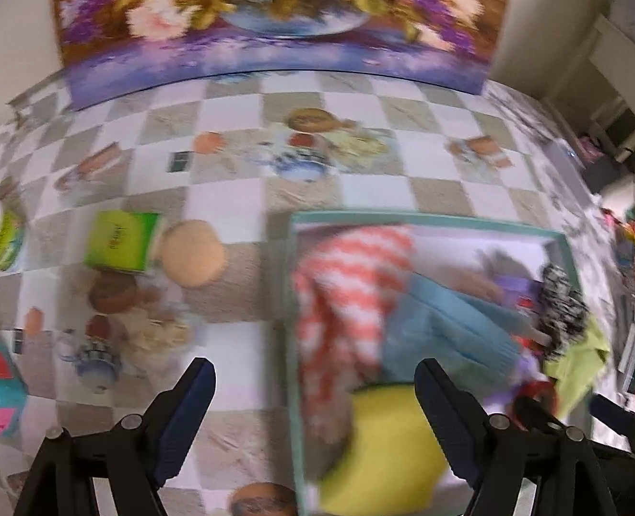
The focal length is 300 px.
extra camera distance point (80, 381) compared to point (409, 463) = 1.7 inches.
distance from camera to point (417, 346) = 5.9 inches.
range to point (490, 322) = 5.4 inches.
